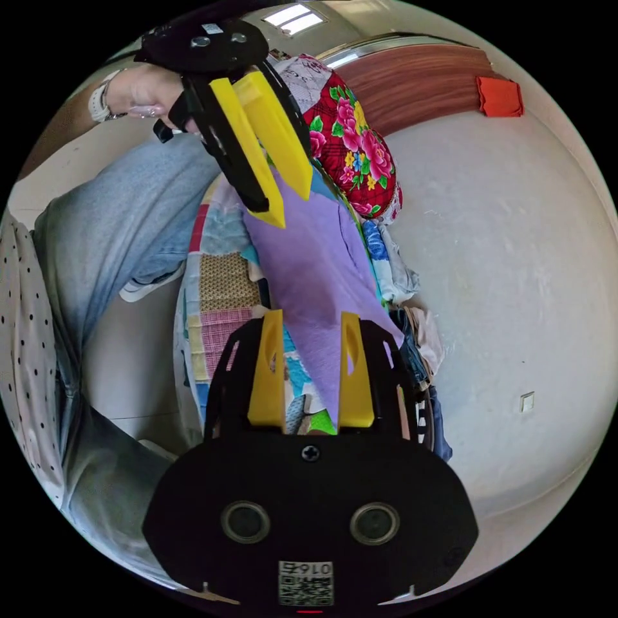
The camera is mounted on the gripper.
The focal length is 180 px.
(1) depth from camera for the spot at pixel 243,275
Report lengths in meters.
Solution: 0.233
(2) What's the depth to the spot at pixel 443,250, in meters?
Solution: 0.921
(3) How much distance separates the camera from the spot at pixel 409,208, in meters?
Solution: 1.036
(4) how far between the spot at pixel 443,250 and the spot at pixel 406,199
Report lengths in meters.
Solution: 0.461
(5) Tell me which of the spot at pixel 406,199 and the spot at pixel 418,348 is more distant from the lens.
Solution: spot at pixel 406,199
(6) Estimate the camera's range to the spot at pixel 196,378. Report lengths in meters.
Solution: 0.198
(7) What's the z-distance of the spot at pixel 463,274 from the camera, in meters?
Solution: 0.854
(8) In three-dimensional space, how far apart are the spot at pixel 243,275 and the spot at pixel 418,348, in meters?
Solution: 0.725
